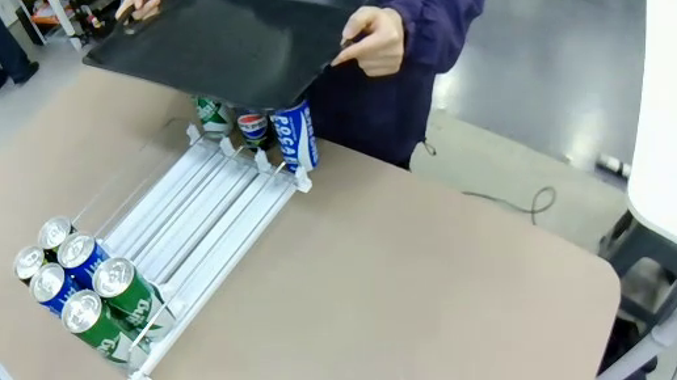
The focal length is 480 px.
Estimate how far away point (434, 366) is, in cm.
52.4
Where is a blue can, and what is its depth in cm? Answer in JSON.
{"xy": [294, 130], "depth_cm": 64.6}
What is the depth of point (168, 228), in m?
0.71
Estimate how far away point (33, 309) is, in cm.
69.1
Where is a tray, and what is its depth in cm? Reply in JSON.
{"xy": [246, 42], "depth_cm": 61.7}
